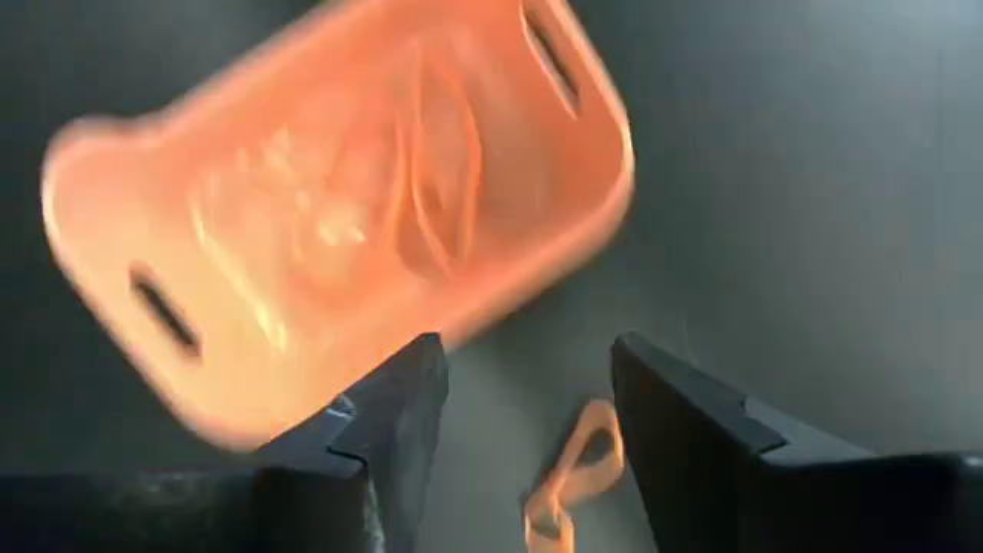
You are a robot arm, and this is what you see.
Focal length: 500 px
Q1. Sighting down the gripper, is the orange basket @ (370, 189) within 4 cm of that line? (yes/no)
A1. no

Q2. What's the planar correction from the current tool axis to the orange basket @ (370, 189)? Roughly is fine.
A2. It's 5 cm to the left and 2 cm up.

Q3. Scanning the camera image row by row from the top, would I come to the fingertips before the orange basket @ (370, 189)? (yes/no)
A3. No.

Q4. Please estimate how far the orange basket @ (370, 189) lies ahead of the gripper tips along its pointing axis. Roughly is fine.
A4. 9 cm or so.

